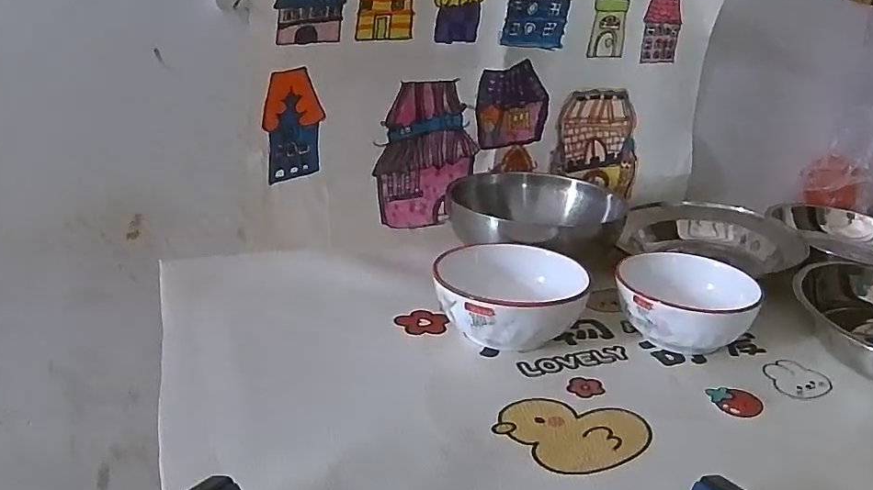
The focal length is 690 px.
Should the camera pan right to bring the yellow duck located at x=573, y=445 to the centre of the shot? Format: JSON
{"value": "yes"}
If the image is split into two equal columns numbered 0 and 1 from the right, which holds the yellow duck, column 1 or column 0? Format: JSON
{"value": "column 0"}
